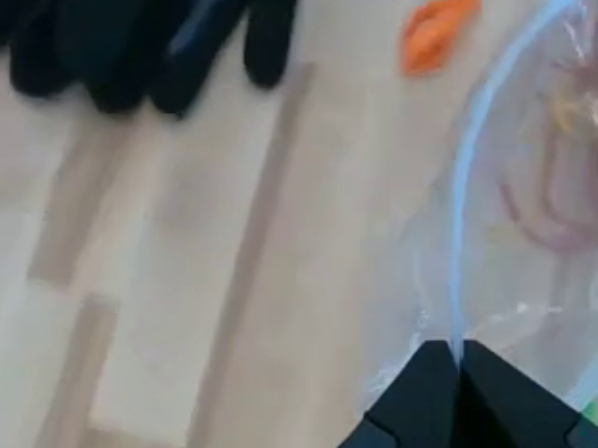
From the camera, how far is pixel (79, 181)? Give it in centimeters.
approximately 29.2 cm
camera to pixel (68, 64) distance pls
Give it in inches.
approximately 10.6 in
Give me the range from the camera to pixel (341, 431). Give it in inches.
approximately 10.0 in
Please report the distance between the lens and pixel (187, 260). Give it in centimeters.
approximately 27.8 cm
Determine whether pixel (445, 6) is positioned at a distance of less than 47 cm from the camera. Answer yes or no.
yes
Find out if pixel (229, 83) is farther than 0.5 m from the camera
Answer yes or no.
no
